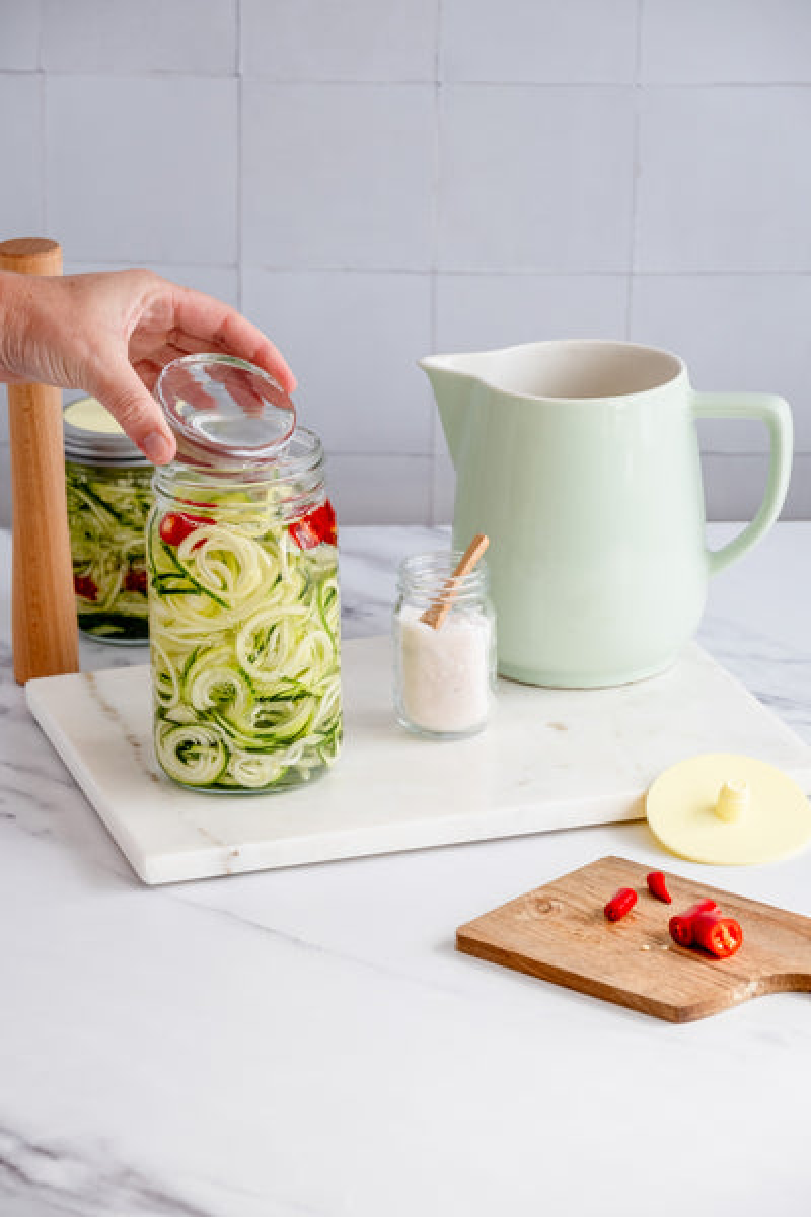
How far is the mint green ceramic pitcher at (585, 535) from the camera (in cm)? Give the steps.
Edges: (442, 432), (794, 432)
Physical span ≈ 18.6 cm
Span in pixels = 794 − 442 = 352 px
Focal length ≈ 3110 px
Distance = focal length × physical span / span in pixels = 3110 × 18.6 / 352 = 164.3 cm
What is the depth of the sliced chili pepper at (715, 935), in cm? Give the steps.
Edges: (717, 910), (717, 960)
Physical span ≈ 2.3 cm
Span in pixels = 960 − 910 = 50 px
Distance = focal length × physical span / span in pixels = 3110 × 2.3 / 50 = 143.1 cm
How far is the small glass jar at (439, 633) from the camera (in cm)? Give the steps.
Edges: (445, 551), (445, 738)
Physical span ≈ 9.7 cm
Span in pixels = 738 − 551 = 187 px
Distance = focal length × physical span / span in pixels = 3110 × 9.7 / 187 = 161.3 cm
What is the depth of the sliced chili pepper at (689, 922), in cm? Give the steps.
Edges: (709, 899), (676, 944)
Physical span ≈ 2.6 cm
Span in pixels = √((709 − 676)² + (944 − 899)²) = 56 px
Distance = focal length × physical span / span in pixels = 3110 × 2.6 / 56 = 144.4 cm
